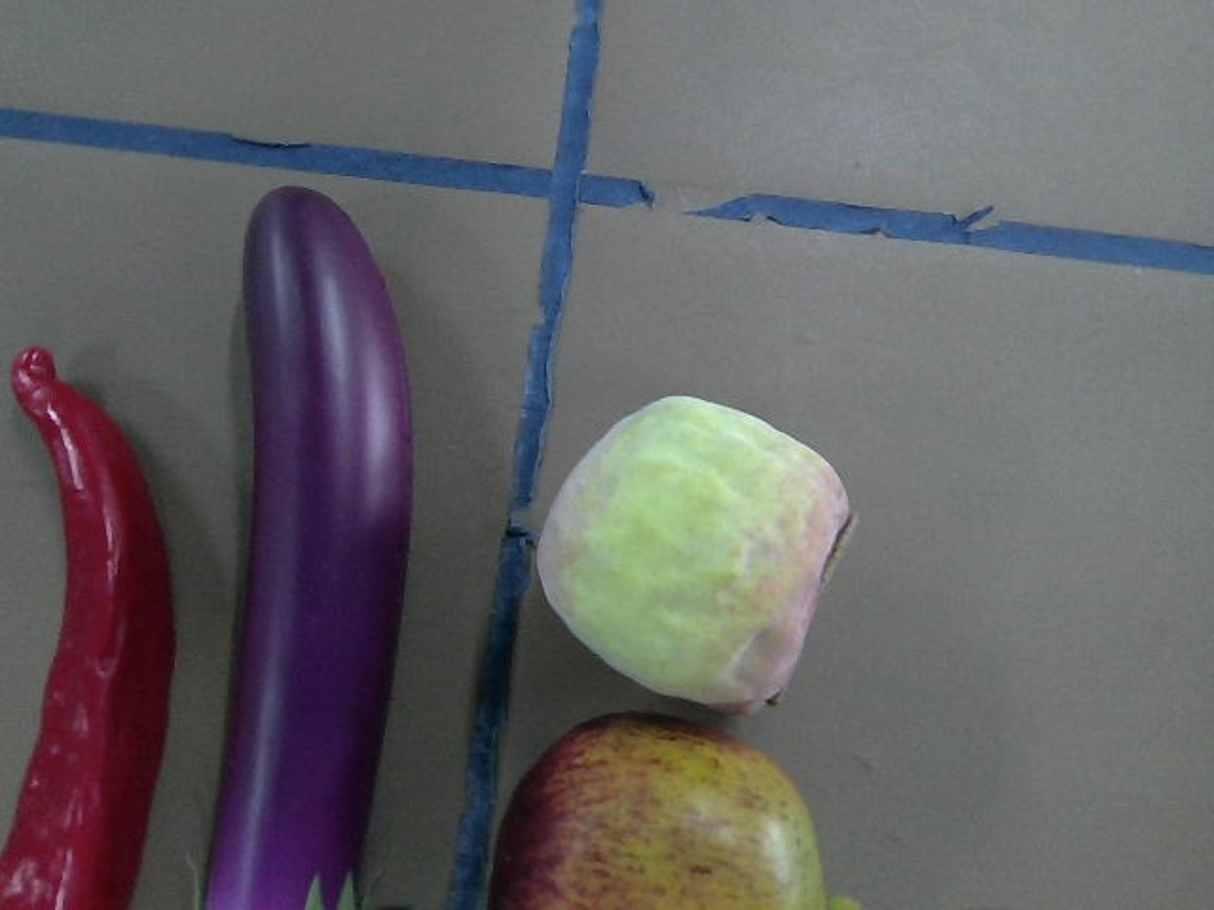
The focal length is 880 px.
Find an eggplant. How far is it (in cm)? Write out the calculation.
Pixel: (327, 351)
Edges: (251, 548), (406, 558)
Span in the image = √((406 - 251)² + (558 - 548)²) = 155 px
True span ≈ 4.0 cm
Distance = focal length · true span / span in the image = 880 · 4.0 / 155 = 22.7 cm
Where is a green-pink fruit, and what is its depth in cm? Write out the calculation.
Pixel: (693, 531)
Edges: (638, 682), (738, 412)
Span in the image = √((738 - 638)² + (682 - 412)²) = 288 px
True span ≈ 6.6 cm
Distance = focal length · true span / span in the image = 880 · 6.6 / 288 = 20.2 cm
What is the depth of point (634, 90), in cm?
29.0
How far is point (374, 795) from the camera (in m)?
0.248
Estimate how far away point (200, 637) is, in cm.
25.6
